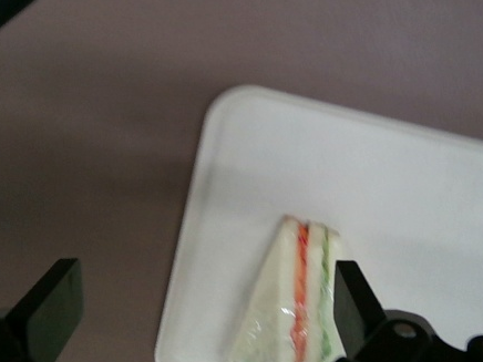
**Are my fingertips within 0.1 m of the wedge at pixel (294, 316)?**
nope

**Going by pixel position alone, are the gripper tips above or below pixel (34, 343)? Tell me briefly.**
The gripper tips appear above pixel (34, 343) in the photo.

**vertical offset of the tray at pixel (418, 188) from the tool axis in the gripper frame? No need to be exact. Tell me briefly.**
Go 0.02 m down.

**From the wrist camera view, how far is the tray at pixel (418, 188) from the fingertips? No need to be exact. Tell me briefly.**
My estimate: 0.21 m.

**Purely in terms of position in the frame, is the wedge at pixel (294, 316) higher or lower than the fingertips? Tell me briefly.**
In the frame, the wedge at pixel (294, 316) appears lower than the fingertips.

